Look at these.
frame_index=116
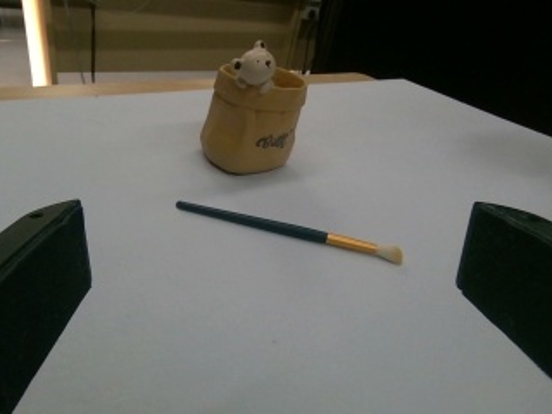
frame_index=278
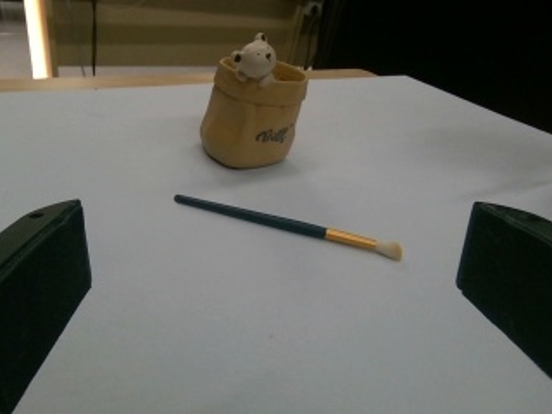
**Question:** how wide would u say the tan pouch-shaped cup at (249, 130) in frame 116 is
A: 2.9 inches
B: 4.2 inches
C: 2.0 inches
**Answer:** A

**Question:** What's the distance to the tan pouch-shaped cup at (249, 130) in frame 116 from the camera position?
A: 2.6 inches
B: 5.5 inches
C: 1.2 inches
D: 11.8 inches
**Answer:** D

